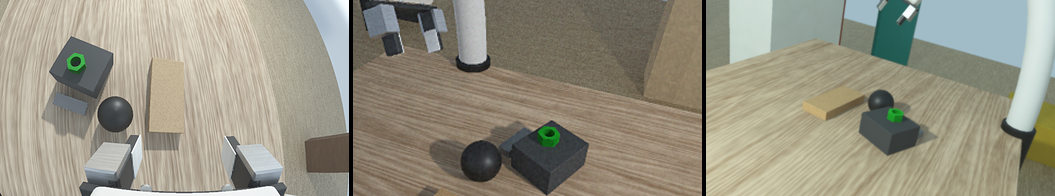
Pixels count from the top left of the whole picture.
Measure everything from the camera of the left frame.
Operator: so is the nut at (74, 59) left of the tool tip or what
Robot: yep
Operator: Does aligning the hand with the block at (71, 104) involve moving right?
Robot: nope
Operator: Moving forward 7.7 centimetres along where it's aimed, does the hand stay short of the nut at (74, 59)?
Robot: yep
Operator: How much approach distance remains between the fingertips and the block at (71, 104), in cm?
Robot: Around 17.2 centimetres to go.
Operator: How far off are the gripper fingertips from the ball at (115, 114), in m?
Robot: That's about 0.183 metres.
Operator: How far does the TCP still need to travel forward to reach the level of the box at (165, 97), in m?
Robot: About 0.235 metres, forward only.
